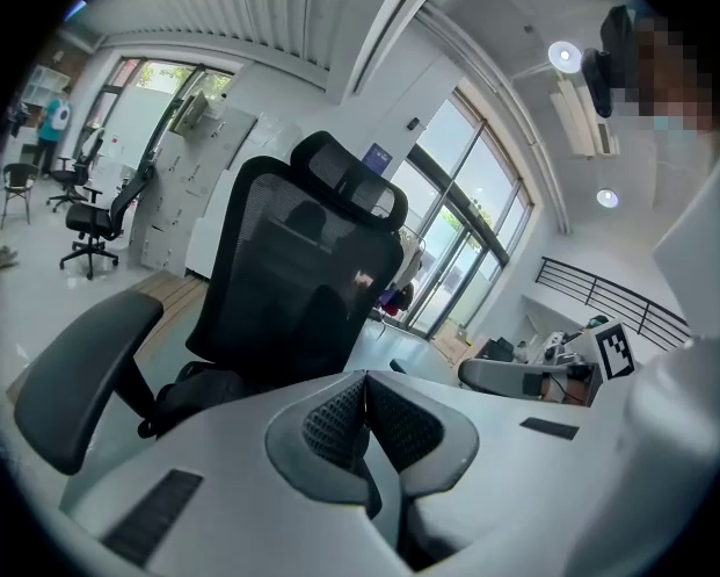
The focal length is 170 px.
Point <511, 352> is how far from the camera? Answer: ~92.8 in
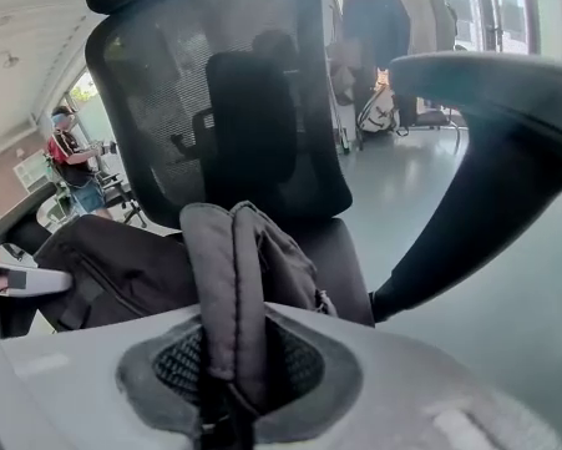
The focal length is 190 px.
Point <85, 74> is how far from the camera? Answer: ~62.7 in
